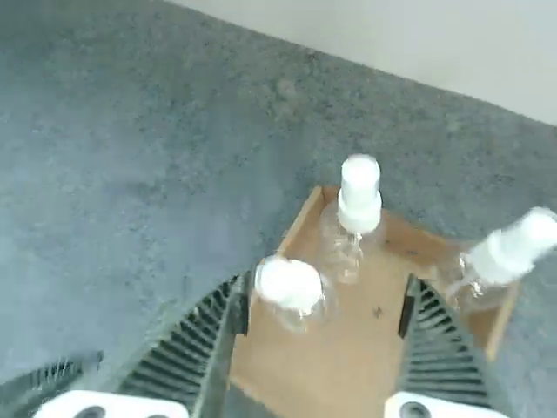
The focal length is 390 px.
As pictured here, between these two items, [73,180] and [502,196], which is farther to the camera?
[73,180]

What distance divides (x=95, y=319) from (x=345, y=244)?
20.8 centimetres

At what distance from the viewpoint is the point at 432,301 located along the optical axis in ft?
0.365

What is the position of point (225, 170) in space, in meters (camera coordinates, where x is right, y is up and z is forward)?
(-0.056, 0.035, 0.351)

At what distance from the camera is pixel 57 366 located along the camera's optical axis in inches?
8.56

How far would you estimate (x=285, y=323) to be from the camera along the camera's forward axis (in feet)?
0.976

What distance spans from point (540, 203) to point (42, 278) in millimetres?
413

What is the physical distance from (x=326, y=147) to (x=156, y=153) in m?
0.157

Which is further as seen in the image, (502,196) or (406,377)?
(502,196)

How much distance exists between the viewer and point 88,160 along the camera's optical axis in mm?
364

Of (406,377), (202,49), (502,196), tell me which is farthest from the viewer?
(202,49)

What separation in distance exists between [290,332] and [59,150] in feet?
0.894

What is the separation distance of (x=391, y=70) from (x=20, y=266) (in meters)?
0.373

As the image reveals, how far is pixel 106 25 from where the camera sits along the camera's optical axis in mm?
428

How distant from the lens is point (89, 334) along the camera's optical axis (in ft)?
1.000

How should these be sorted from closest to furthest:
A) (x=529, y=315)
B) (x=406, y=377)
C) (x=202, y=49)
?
(x=406, y=377), (x=529, y=315), (x=202, y=49)

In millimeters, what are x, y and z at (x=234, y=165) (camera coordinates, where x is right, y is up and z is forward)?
(-48, 39, 352)

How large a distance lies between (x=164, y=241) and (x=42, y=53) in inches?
10.50

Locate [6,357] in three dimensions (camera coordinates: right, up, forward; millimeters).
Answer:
(-218, -115, 302)

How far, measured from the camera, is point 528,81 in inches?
12.76

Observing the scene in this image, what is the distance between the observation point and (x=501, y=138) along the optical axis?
1.131ft

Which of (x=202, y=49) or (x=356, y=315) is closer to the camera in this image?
(x=356, y=315)

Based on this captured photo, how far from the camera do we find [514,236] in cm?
17.9
